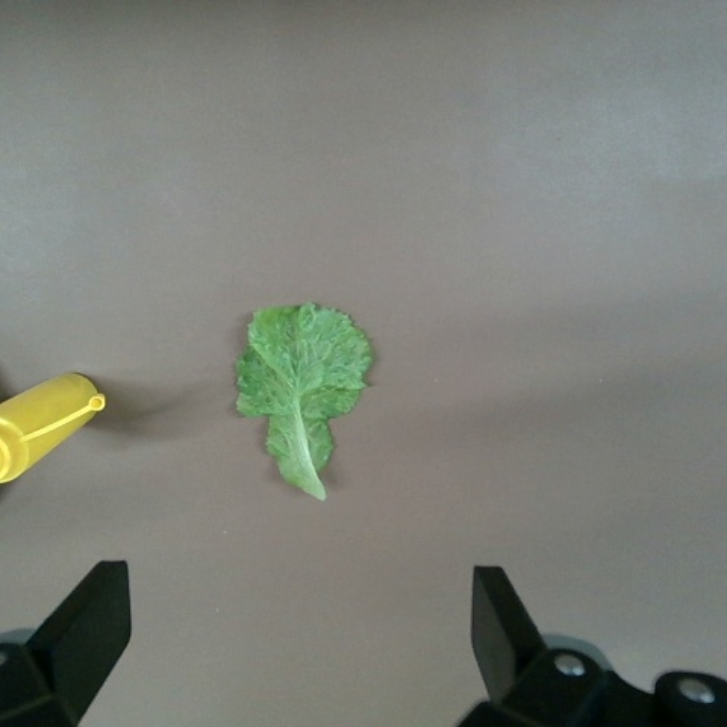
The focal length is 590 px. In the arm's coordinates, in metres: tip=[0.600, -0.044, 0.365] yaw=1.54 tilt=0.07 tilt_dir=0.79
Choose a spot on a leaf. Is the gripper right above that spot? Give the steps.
Leaf: pixel (302, 367)
Going straight down, the gripper lands at: (305, 368)
Error right in the picture ≈ -0.004 m
Error up in the picture ≈ 0.001 m
Picture right, in the arm's axes = (cos(yaw), sin(yaw)) = (cos(1.54), sin(1.54)) = (0.031, 1.000)
Picture up, in the arm's axes = (-sin(yaw), cos(yaw)) = (-1.000, 0.031)
Move = error right · picture right + error up · picture up = -0.004 · (0.031, 1.000) + 0.001 · (-1.000, 0.031) = (-0.001, -0.004) m
New position = tip + move = (0.600, -0.044) + (-0.001, -0.004) = (0.599, -0.048) m
Distance to move = √((-0.001)² + (-0.004)²) = 0.004 m
Lined up (within 0.02 m)? 0.004 < 0.02, so yes
